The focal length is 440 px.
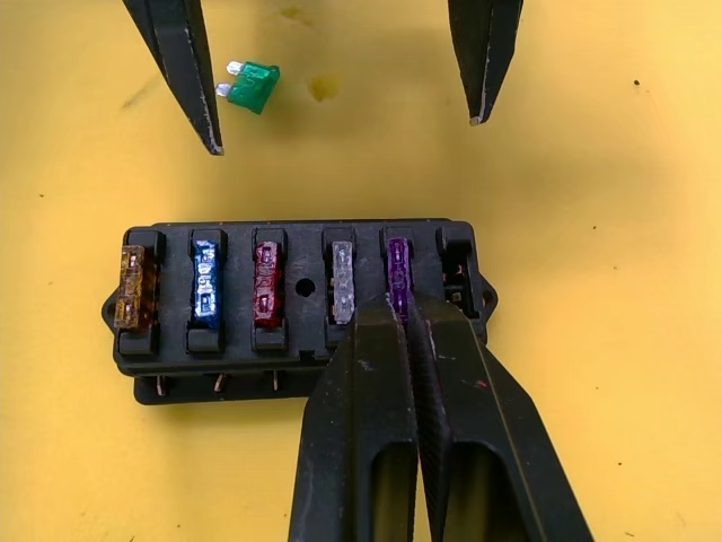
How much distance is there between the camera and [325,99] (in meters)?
0.156

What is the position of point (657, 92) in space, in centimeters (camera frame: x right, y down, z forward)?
(11.7, -6.9, 17.2)

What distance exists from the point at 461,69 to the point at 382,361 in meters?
0.096

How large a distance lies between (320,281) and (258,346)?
22mm

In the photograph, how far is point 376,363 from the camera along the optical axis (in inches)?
2.73

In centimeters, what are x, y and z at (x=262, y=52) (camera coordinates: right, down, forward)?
(-3.6, -7.8, 16.0)

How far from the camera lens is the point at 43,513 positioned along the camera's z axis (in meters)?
0.111

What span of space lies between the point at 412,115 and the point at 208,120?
2.95 inches

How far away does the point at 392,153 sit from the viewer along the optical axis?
151mm

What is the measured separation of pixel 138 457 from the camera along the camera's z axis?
0.384 ft

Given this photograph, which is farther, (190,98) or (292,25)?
(292,25)

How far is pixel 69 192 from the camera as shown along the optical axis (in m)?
0.137

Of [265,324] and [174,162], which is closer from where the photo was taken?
[265,324]

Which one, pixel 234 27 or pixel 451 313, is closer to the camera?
pixel 451 313

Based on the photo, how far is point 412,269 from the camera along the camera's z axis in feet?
0.365

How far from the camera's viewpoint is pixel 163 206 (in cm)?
13.9
